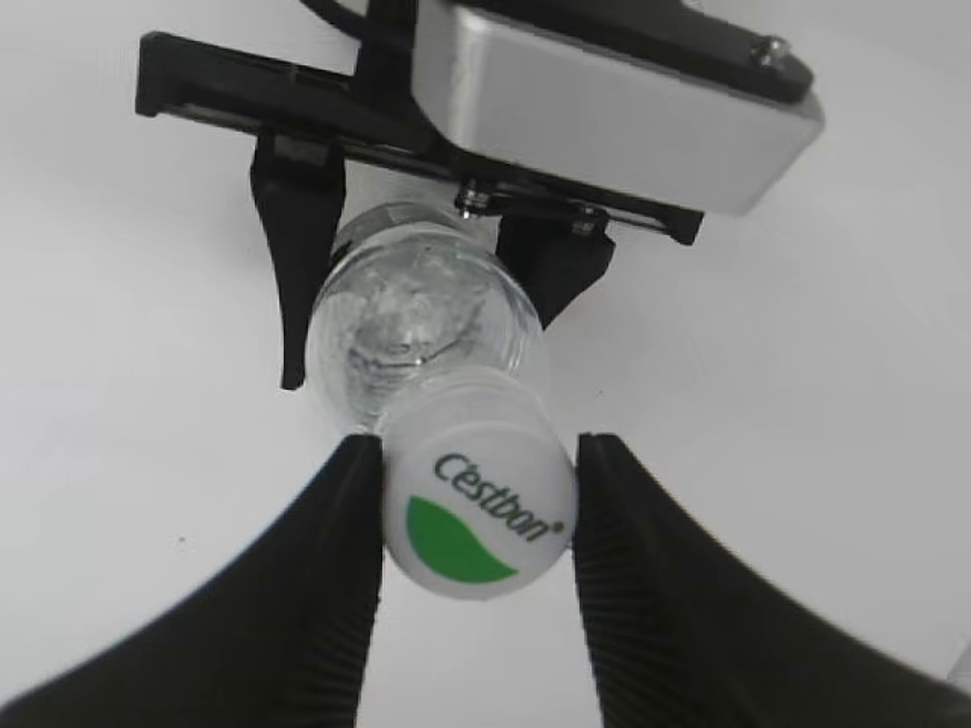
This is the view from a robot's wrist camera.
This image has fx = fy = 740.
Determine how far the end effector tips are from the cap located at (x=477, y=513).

From the end effector fingertips to the cap located at (x=477, y=513) it is 0.5 cm.

